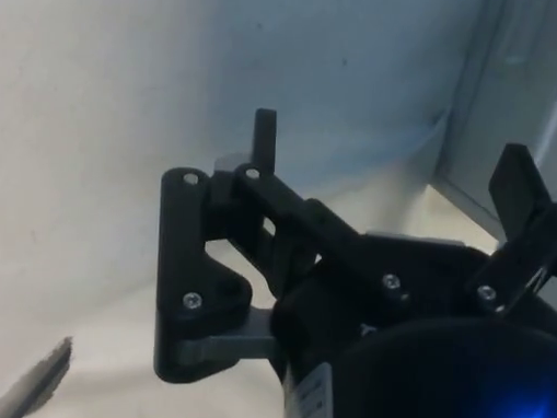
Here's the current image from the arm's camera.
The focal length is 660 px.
The depth of the spot at pixel (238, 150) is 19.8 in.
In camera coordinates, the spot at pixel (531, 55) has a depth of 20.0 in.
Seen from the camera, of the spot at pixel (292, 149) and the spot at pixel (144, 86) the further one is the spot at pixel (292, 149).
From the viewpoint of this photo, the spot at pixel (547, 101) is 19.7 in away.
distance from the spot at pixel (238, 150) to the spot at pixel (144, 86) is roughly 3.6 in
Measured in 3D, the distance from the spot at pixel (547, 101) to the spot at pixel (76, 271) is 14.7 in.
